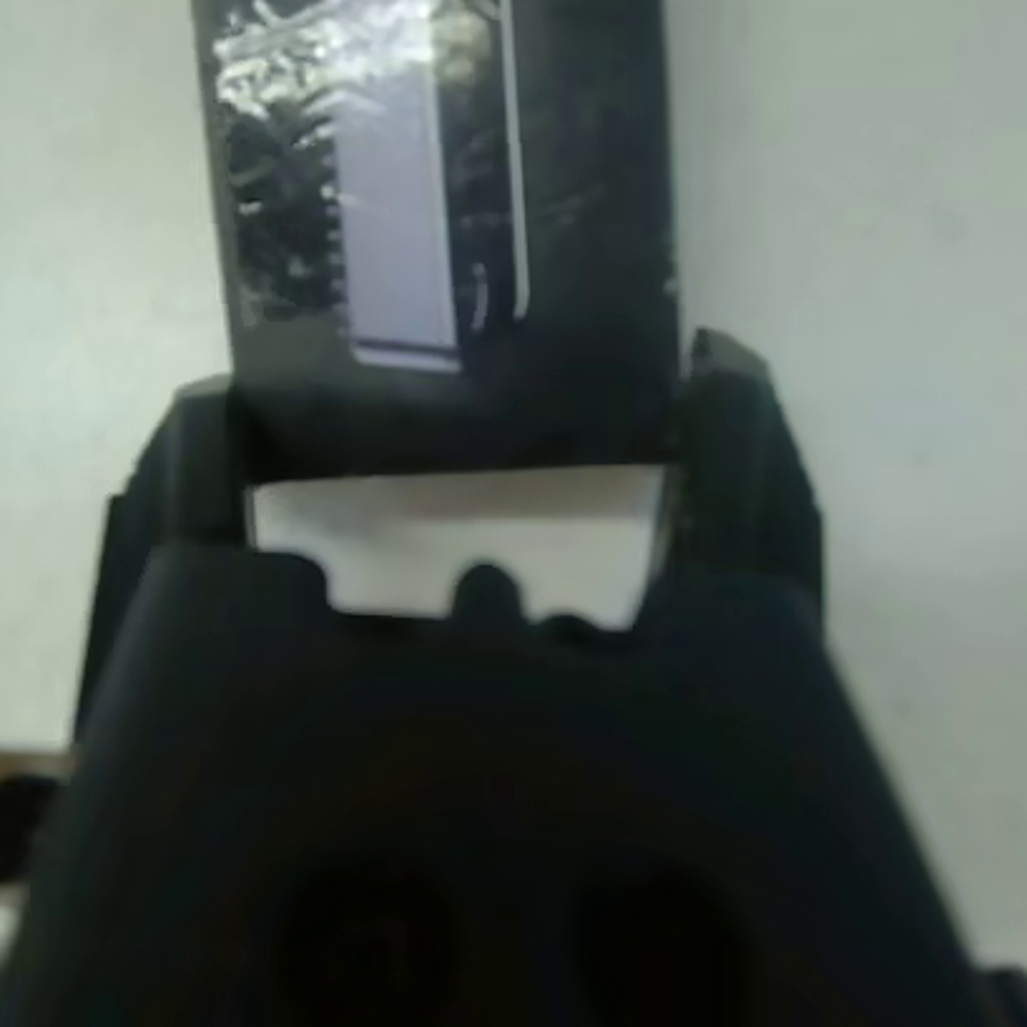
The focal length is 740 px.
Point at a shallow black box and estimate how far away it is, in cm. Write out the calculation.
Location: (526, 312)
Edge pixels: (212, 154), (665, 127)
Apparent size = √((665 - 212)² + (154 - 127)²) = 454 px
Physical size ≈ 5.9 cm
Distance = focal length · physical size / apparent size = 740 · 5.9 / 454 = 9.6 cm
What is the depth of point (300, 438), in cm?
9.9
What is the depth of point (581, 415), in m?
0.10
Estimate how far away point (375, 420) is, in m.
0.10
